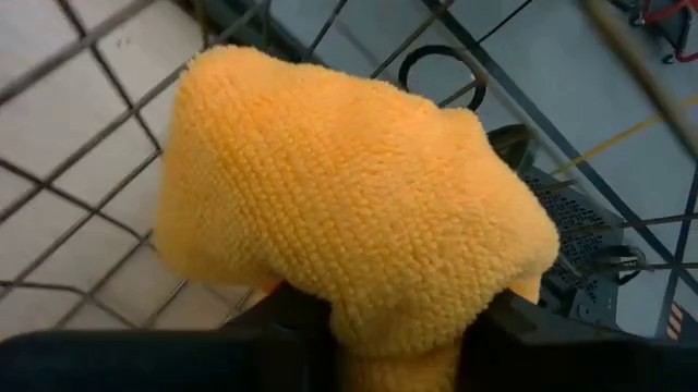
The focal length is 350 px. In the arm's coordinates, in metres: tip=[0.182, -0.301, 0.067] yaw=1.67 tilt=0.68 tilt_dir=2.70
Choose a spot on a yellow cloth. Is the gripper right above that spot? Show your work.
Yellow cloth: at (343, 191)
Where the gripper would land: (385, 257)
Error right in the picture ~ -0.027 m
Error up in the picture ~ 0.012 m
Picture right, in the arm's axes = (cos(yaw), sin(yaw)) = (cos(1.67), sin(1.67)) = (-0.099, 0.995)
Picture up, in the arm's axes = (-sin(yaw), cos(yaw)) = (-0.995, -0.099)
Move = error right * picture right + error up * picture up = -0.027 * (-0.099, 0.995) + 0.012 * (-0.995, -0.099) = (-0.009, -0.028) m
Goal = tip + move = (0.182, -0.301) + (-0.009, -0.028) = (0.173, -0.329) m
Distance to move = sqrt((-0.009)**2 + (-0.028)**2) = 0.029 m
Lined up (within 0.02 m)? 0.029 >= 0.02, so no
